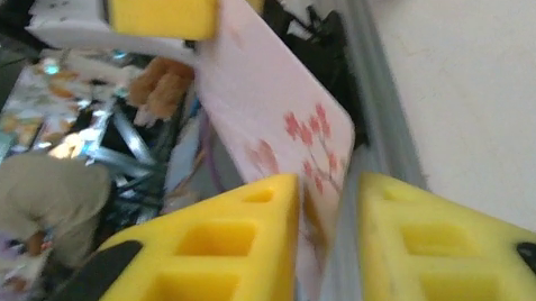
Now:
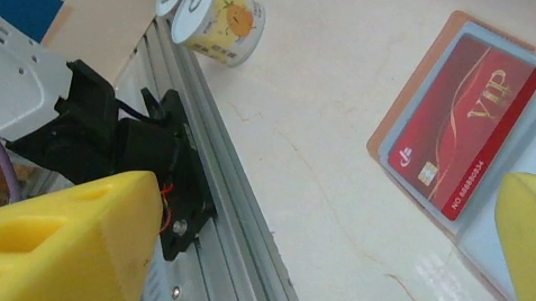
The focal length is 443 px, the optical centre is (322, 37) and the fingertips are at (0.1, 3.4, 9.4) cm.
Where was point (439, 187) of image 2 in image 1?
out of view
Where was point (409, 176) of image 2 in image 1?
out of view
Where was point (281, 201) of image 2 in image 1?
[439, 146]
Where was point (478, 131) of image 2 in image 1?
out of view
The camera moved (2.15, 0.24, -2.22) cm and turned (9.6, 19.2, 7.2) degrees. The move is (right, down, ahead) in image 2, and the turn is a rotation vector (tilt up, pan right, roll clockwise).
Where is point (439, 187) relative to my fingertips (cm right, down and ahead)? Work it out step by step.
In image 1: out of view, so can't triangulate
Depth by eye: about 22.5 cm
Right of the camera = (x - centre x) * depth / focal length = (439 - 322) * 22.5 / 443 = 5.9 cm
Down from the camera = (y - centre y) * depth / focal length = (187 - 37) * 22.5 / 443 = 7.6 cm
Offset = (right, down, depth) - fingertips = (5.9, 7.6, 22.5) - (0.1, 3.4, 9.4) = (5.8, 4.2, 13.1) cm
Between the fingers? no
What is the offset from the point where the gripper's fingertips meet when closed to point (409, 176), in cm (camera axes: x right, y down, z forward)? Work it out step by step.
In image 1: out of view, so can't triangulate
Depth by eye: about 24.1 cm
Right of the camera = (x - centre x) * depth / focal length = (409 - 322) * 24.1 / 443 = 4.7 cm
Down from the camera = (y - centre y) * depth / focal length = (176 - 37) * 24.1 / 443 = 7.6 cm
Offset = (right, down, depth) - fingertips = (4.7, 7.6, 24.1) - (0.1, 3.4, 9.4) = (4.6, 4.2, 14.7) cm
Between the fingers? no
